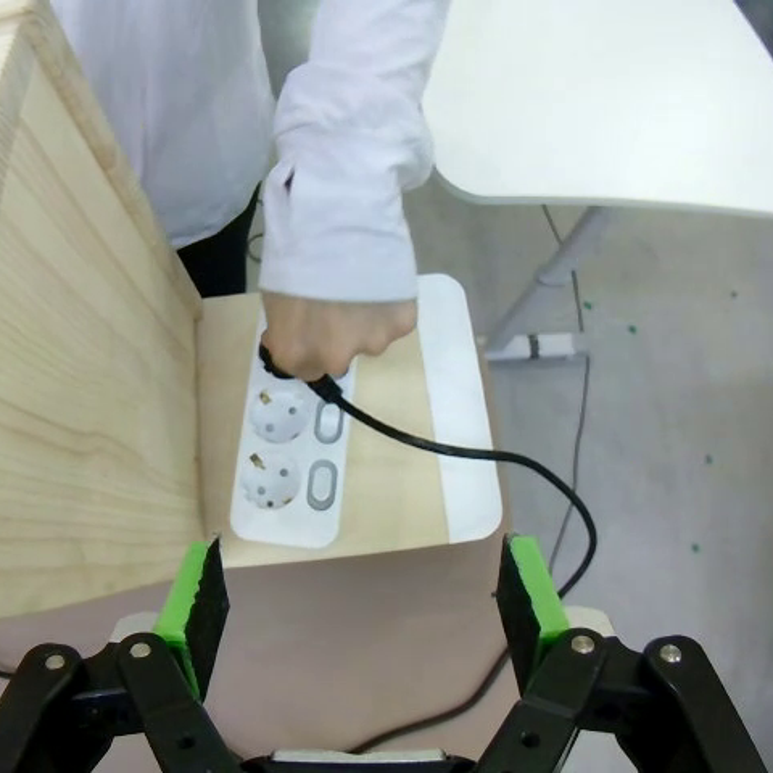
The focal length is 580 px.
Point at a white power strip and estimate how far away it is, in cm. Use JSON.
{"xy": [293, 438], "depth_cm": 37.5}
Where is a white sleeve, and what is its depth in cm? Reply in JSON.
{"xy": [351, 132], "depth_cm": 30.2}
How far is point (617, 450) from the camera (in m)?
1.363
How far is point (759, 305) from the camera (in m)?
1.471
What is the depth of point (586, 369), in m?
1.411
